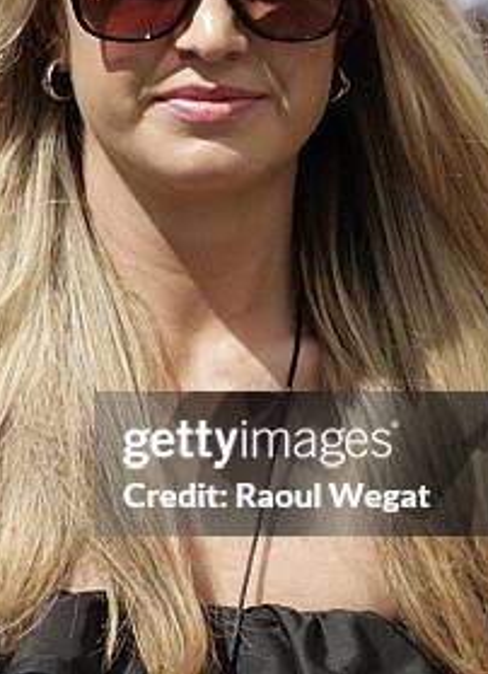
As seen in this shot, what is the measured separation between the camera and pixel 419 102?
4449 millimetres

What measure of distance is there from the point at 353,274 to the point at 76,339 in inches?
12.1

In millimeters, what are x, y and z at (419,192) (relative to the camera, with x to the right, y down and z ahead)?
(124, -103, 4524)

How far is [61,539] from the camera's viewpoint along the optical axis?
4158mm

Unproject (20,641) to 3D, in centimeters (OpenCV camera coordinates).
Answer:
(-14, 19, 408)

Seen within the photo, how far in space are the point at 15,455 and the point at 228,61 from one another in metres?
0.30

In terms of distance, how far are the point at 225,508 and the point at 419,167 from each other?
354 mm

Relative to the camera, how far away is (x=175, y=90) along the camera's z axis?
13.9 feet

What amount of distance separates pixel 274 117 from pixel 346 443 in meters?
0.24

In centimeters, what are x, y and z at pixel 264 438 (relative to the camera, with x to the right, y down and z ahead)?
(1, 7, 437)

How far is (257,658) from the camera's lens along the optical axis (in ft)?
13.7

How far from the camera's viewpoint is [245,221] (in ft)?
14.5

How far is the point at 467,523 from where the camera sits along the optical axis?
4306 mm

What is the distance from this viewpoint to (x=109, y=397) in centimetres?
427

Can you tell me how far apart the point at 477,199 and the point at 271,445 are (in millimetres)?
256

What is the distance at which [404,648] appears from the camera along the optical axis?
4213mm

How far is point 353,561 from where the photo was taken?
14.1ft

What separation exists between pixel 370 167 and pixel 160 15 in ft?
1.24
